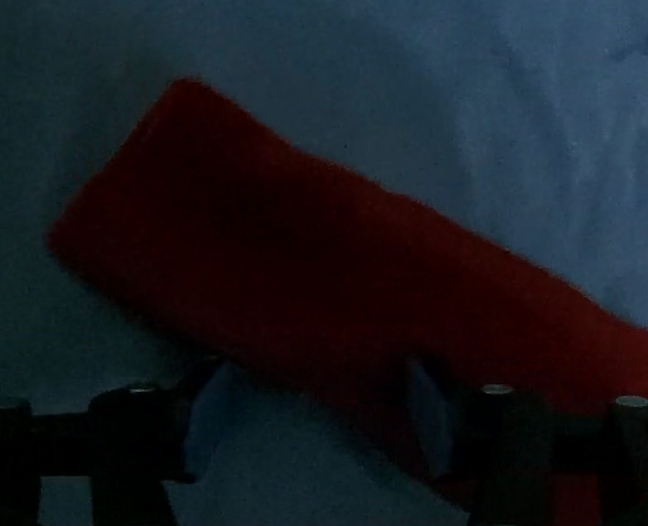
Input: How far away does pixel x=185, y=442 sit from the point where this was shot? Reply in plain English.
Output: Estimated at 107 mm.
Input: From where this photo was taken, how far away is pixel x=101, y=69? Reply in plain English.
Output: It's 165 mm away.
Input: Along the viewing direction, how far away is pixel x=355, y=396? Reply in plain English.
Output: I'd estimate 158 mm.
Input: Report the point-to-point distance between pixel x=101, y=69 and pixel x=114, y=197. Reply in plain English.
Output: My estimate is 42 mm.
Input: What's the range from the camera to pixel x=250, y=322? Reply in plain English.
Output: 155 mm.
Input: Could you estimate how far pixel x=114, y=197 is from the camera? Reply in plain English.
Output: About 152 mm from the camera.
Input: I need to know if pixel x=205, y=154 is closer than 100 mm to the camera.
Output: no
